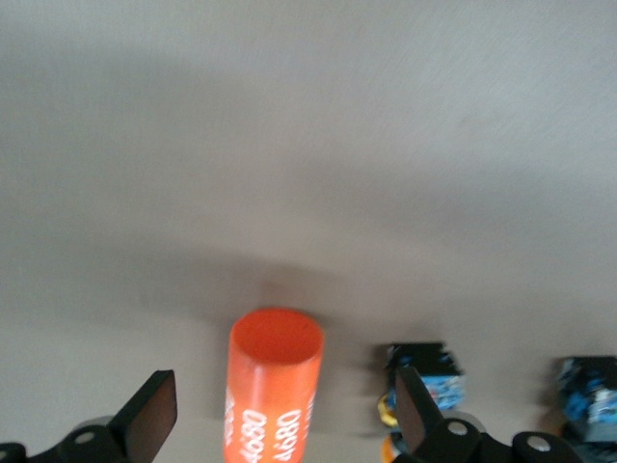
Query: To point the jaws dead-on at the orange cylinder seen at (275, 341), how much should they move horizontally and vertically in the gripper frame? In millimeters, please.
Result: The move is 7 millimeters left and 10 millimeters up.
Query: How far away does the orange cylinder sit from the point where this was shot? In millimeters, please.
Result: I'd say 178 millimeters.
